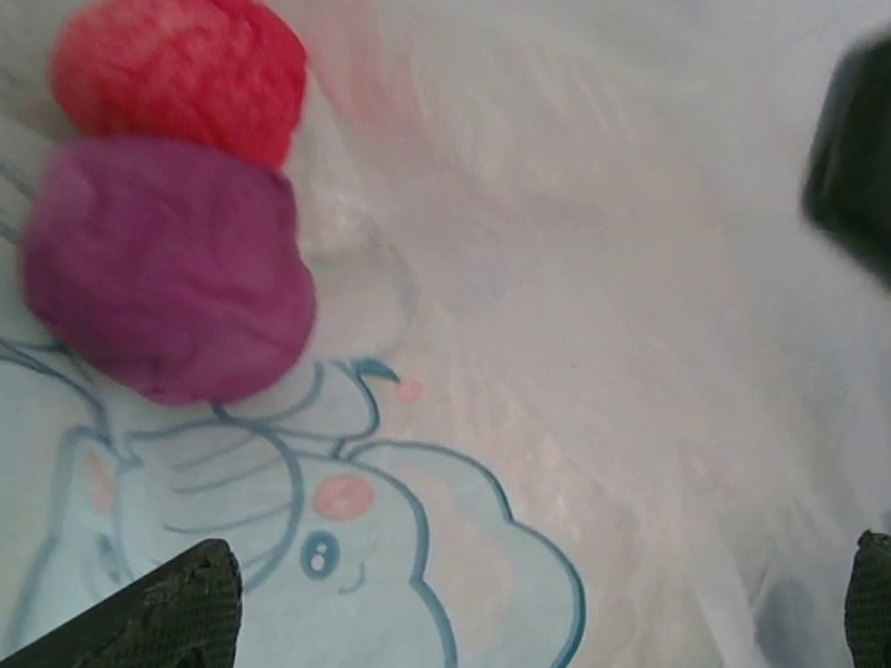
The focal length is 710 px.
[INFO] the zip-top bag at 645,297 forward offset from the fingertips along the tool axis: 13.1 inches
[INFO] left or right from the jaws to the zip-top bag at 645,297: right
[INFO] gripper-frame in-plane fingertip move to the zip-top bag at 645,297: 2.6 inches to the right / 4.3 inches down
